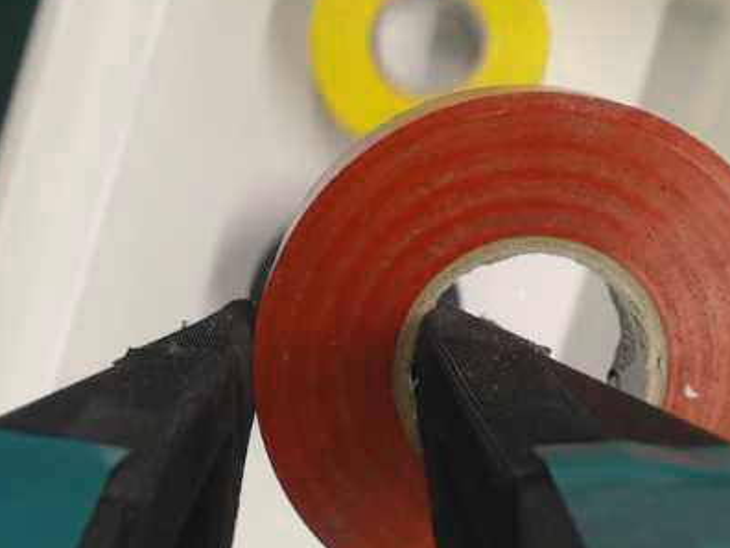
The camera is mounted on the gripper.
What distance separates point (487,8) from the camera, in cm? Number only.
36.7
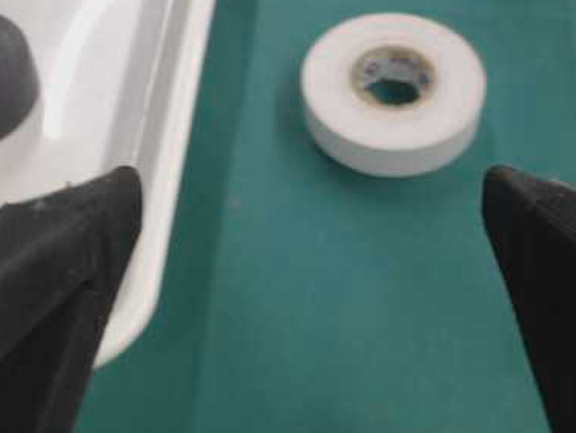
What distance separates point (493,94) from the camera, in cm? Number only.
42.2
